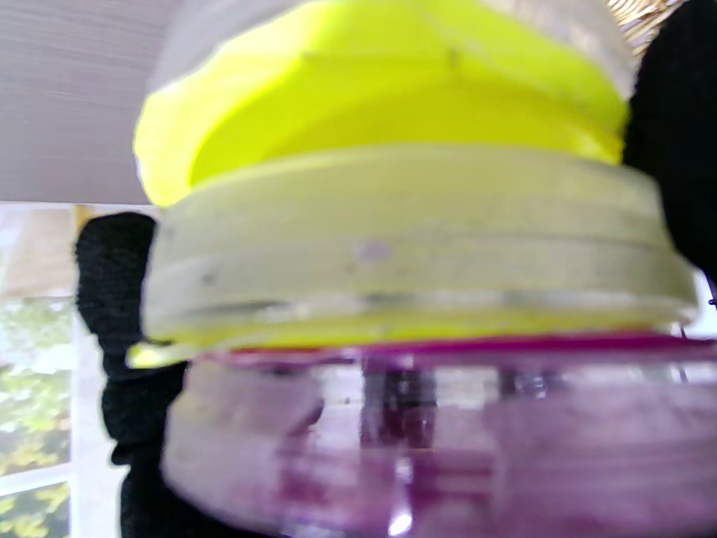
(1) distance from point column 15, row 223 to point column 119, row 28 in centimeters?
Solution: 24.5 cm.
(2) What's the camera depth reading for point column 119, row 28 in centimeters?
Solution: 19.5 cm.
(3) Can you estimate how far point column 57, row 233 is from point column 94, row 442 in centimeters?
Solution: 17.5 cm.
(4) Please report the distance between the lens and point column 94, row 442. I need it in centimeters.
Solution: 33.4 cm.
